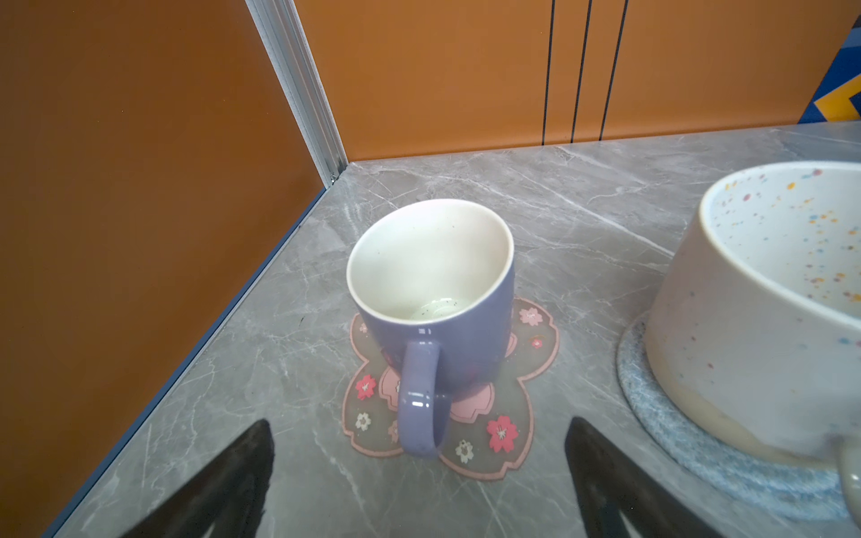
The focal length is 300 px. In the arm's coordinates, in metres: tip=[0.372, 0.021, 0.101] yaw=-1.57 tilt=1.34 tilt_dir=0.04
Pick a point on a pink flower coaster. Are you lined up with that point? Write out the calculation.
Pink flower coaster: at (491, 427)
Spot straight below the gripper: (448, 516)
Offset right in the picture ≈ 0.029 m
Offset up in the picture ≈ 0.037 m
Picture right, in the arm's axes = (cos(yaw), sin(yaw)) = (cos(-1.57), sin(-1.57)) = (0.001, -1.000)
Picture up, in the arm's axes = (-sin(yaw), cos(yaw)) = (1.000, 0.001)
Move = offset right · picture right + offset up · picture up = 0.029 · (0.001, -1.000) + 0.037 · (1.000, 0.001) = (0.037, -0.029) m
Goal = tip + move = (0.372, 0.021) + (0.037, -0.029) = (0.409, -0.008) m
Distance to move = √(0.037² + (-0.029)²) = 0.047 m
Lined up (within 0.02 m)? 0.047 ≥ 0.02, so no
